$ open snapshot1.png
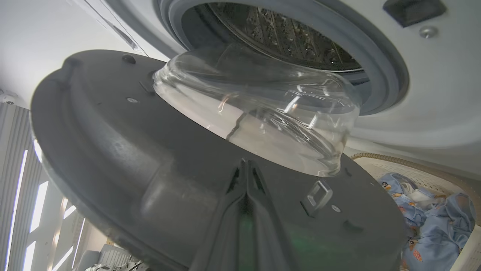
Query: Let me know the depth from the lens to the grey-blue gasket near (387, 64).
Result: approx. 14.0 cm
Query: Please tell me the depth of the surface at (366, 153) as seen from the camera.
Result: approx. 44.8 cm
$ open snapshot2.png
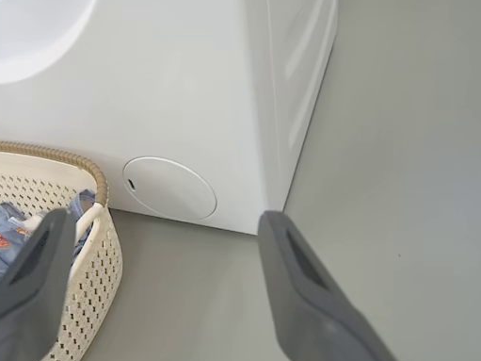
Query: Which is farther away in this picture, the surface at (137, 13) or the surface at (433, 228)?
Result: the surface at (433, 228)
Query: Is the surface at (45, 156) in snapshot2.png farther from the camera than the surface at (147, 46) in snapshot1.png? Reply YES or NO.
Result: YES
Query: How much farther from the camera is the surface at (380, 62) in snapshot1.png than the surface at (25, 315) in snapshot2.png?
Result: 6.8 cm
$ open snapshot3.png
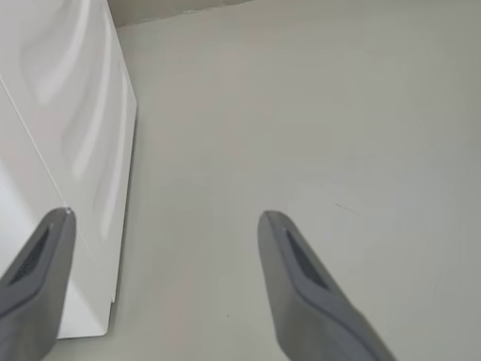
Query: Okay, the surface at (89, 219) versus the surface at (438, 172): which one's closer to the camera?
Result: the surface at (89, 219)
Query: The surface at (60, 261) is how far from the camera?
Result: approx. 9.1 cm
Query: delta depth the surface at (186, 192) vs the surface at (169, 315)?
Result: approx. 12.3 cm
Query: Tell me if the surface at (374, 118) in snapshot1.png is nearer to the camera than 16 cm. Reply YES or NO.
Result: NO
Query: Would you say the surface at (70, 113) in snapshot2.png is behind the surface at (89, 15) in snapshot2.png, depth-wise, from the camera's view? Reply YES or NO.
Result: YES
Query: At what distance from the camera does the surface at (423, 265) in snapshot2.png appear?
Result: approx. 49.7 cm
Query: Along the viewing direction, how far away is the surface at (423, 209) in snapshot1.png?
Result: approx. 35.9 cm
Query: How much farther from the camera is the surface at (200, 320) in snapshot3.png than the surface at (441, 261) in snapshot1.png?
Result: 20.7 cm
